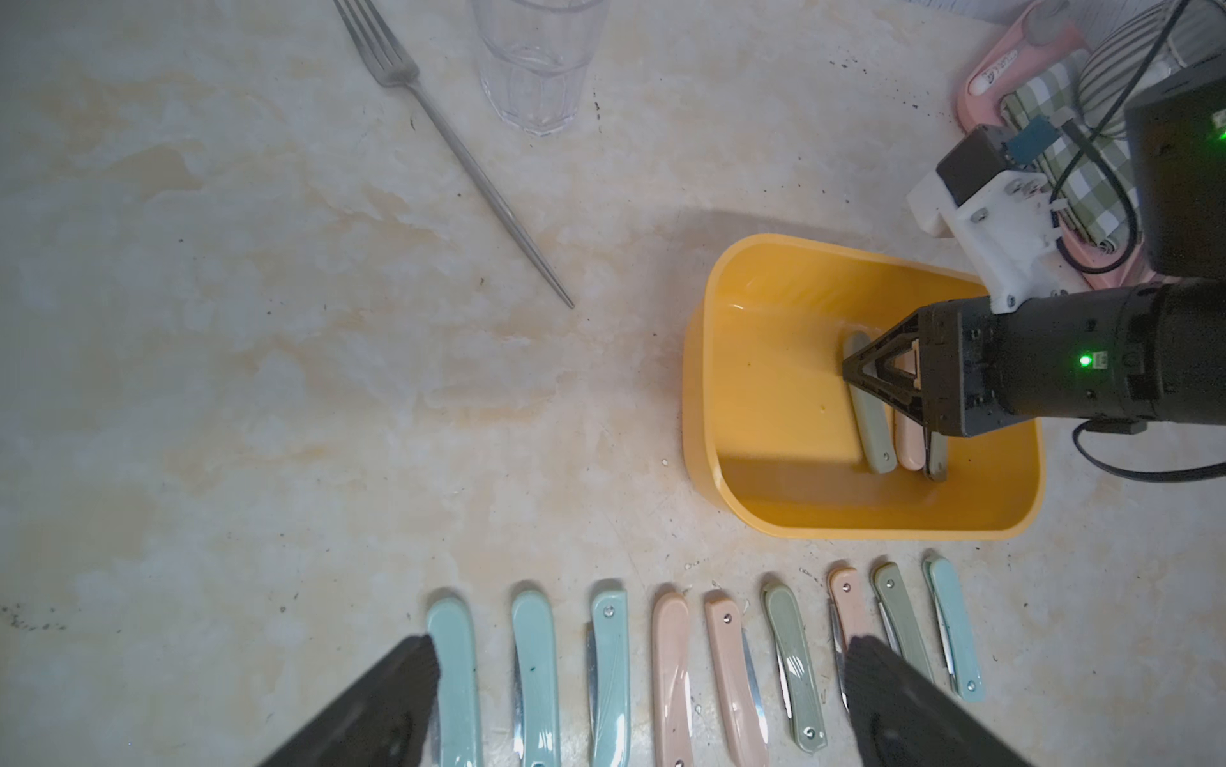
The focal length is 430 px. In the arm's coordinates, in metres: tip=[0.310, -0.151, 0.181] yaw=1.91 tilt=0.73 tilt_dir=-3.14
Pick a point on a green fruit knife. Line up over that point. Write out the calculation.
Green fruit knife: at (870, 426)
Spot straight below the gripper: (540, 546)
Offset right in the image ≈ 0.232 m
Offset up in the image ≈ 0.073 m
Image right, in the arm's axes = (cos(yaw), sin(yaw)) = (cos(1.91), sin(1.91)) = (-0.333, 0.943)
Image up, in the arm's axes = (-sin(yaw), cos(yaw)) = (-0.943, -0.333)
Move = offset right × image right + offset up × image up = 0.232 × (-0.333, 0.943) + 0.073 × (-0.943, -0.333) = (-0.146, 0.194) m
Target = tip + move = (0.310, -0.151) + (-0.146, 0.194) = (0.164, 0.043) m
Length of the move = √((-0.146)² + 0.194²) = 0.243 m
Already lined up (within 0.02 m)? 0.243 ≥ 0.02, so no
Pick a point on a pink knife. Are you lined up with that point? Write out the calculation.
Pink knife: at (908, 440)
Spot straight below the gripper: (540, 546)
Offset right in the image ≈ 0.263 m
Offset up in the image ≈ 0.064 m
Image right, in the arm's axes = (cos(yaw), sin(yaw)) = (cos(1.91), sin(1.91)) = (-0.333, 0.943)
Image up, in the arm's axes = (-sin(yaw), cos(yaw)) = (-0.943, -0.333)
Move = offset right × image right + offset up × image up = 0.263 × (-0.333, 0.943) + 0.064 × (-0.943, -0.333) = (-0.148, 0.227) m
Target = tip + move = (0.310, -0.151) + (-0.148, 0.227) = (0.162, 0.076) m
Length of the move = √((-0.148)² + 0.227²) = 0.271 m
Lined up (within 0.02 m)? 0.271 ≥ 0.02, so no
